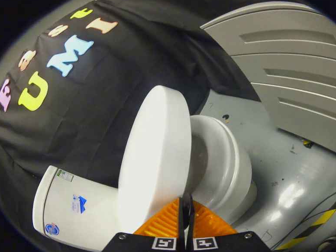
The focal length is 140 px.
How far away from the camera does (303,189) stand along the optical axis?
24.8 cm

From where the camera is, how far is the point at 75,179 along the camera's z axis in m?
0.381

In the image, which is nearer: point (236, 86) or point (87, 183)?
point (87, 183)

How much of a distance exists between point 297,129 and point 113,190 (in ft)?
2.270

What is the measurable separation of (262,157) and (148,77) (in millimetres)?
902

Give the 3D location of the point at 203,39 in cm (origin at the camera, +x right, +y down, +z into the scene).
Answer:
(19.8, -66.2, 74.8)

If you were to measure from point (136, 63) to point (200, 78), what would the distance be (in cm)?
50.6

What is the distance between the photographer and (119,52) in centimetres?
86.8

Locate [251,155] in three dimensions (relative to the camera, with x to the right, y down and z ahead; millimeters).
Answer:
(341, 134, 496)

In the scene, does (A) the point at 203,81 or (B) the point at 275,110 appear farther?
(A) the point at 203,81

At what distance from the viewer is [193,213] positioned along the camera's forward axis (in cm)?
9.3

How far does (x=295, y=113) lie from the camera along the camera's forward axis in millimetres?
279

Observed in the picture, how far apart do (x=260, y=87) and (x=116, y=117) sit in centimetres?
88.5

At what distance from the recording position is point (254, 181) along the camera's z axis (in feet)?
1.363

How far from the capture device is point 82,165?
92.2 centimetres

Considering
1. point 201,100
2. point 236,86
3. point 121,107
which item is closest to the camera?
point 236,86

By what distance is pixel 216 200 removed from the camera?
0.172m
